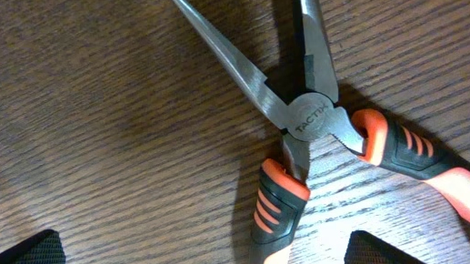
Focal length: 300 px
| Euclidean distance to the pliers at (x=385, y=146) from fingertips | 6.7 cm. |
